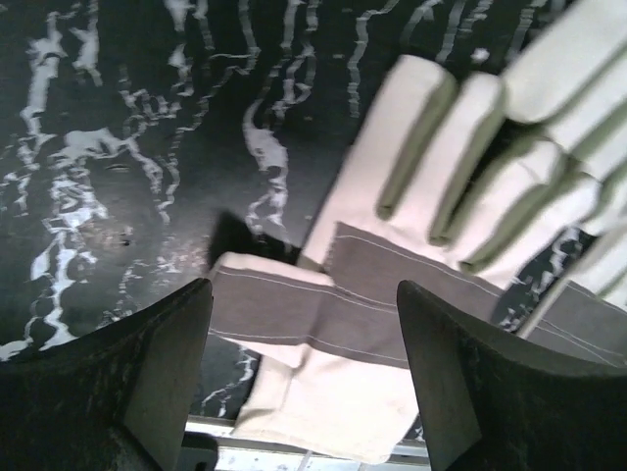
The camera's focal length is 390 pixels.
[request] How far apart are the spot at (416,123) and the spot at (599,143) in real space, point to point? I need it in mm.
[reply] Best guess: 119 millimeters.
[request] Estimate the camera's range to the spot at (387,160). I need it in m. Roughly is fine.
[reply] Close to 0.20 meters.
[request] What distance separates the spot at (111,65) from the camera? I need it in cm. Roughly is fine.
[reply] About 17 centimeters from the camera.
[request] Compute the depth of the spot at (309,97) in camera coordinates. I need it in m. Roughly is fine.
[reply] It's about 0.19 meters away.
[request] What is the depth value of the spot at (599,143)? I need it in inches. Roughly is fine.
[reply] 9 inches from the camera.
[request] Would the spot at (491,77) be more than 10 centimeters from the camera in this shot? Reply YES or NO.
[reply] YES
